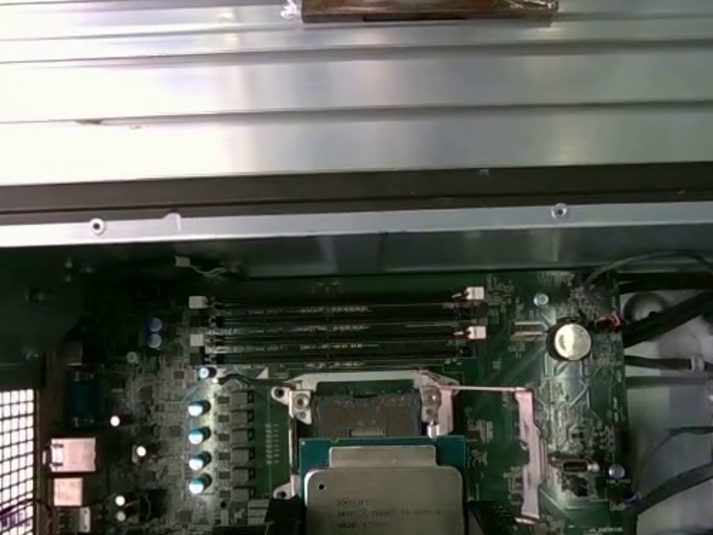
Q: What's the range from the camera to the round coin battery at <568, 340>, in millimetres?
A: 304
Q: Tell me how far into the scene the point at <162, 128> sits, measured from the camera. Answer in millimetres.
A: 348
Q: Compute the depth of the point at <453, 303> in camera coordinates. Answer in millimetres.
A: 308
Q: does the point at <384, 477> exceed 90 millimetres in distance from the camera
A: Yep
Q: what is distance of the point at <643, 66> to the camera
Answer in millimetres.
A: 351
Q: How far does the camera sit from the point at <599, 266>, in millimetres?
A: 306
